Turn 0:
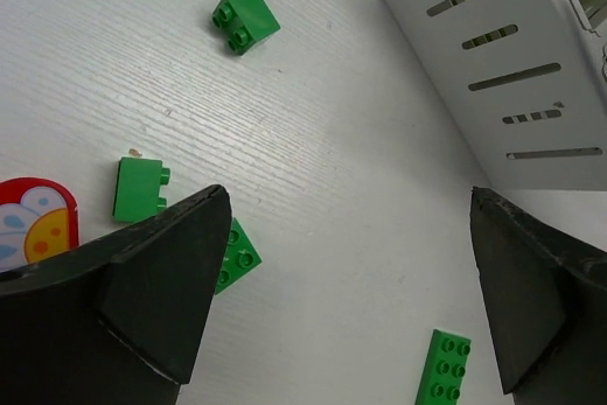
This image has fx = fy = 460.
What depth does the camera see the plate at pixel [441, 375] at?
33.8 cm.
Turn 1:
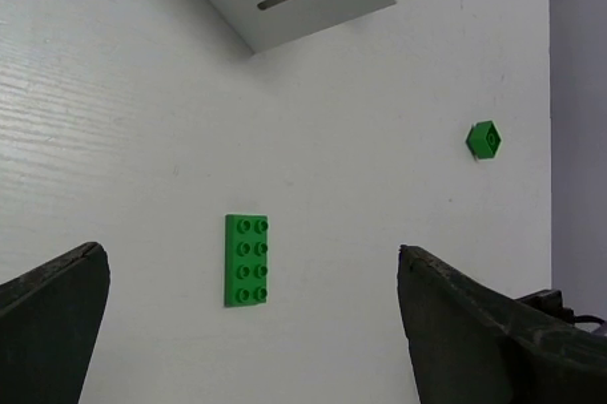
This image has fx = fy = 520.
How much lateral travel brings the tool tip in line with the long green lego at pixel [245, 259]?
Left by 1.2 cm.
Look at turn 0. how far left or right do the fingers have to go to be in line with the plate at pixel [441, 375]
Right by 6.3 cm.
